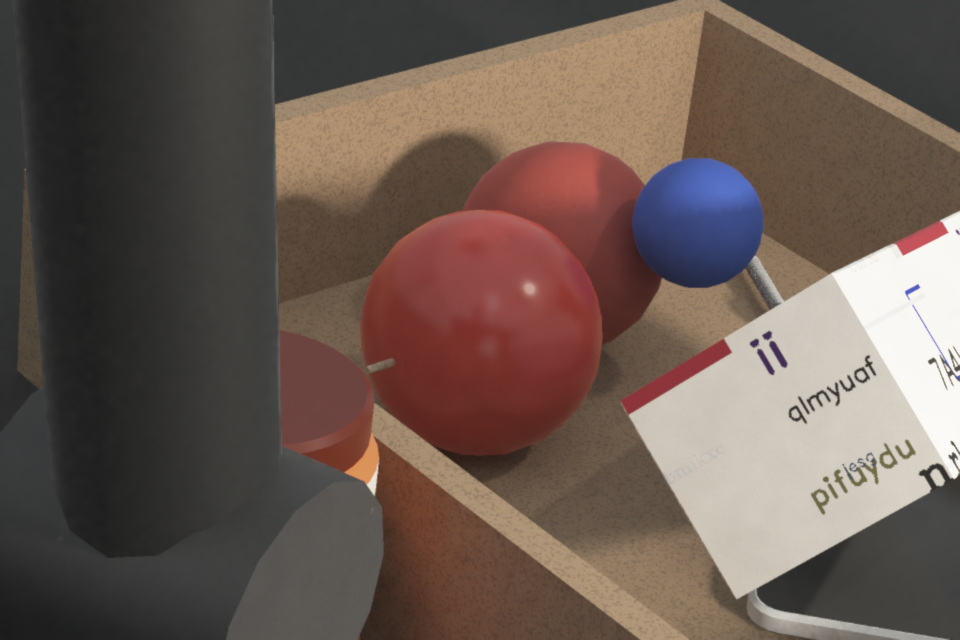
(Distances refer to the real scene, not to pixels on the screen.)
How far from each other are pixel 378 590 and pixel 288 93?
1.232 feet

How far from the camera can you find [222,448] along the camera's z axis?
0.563 metres

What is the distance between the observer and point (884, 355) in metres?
0.824

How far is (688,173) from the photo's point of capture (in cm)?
98.2

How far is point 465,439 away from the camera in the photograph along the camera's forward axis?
95.0 centimetres

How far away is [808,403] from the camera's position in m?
0.836

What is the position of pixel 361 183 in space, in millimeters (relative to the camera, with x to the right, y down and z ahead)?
(-41, -47, 1050)

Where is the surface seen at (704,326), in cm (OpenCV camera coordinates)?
(7.9, 0.2, 106.8)

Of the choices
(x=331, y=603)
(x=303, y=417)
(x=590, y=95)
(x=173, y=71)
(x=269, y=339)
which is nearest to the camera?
(x=173, y=71)

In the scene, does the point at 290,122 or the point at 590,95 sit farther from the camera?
the point at 590,95

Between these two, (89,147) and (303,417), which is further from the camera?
(303,417)

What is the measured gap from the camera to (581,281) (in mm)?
954

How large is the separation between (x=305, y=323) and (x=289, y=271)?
20 mm

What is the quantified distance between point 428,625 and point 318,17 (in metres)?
0.467

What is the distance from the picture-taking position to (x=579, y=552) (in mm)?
938

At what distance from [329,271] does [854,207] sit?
0.629ft

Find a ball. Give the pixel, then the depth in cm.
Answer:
[698,223], 97.4 cm

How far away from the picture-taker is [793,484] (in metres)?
0.842
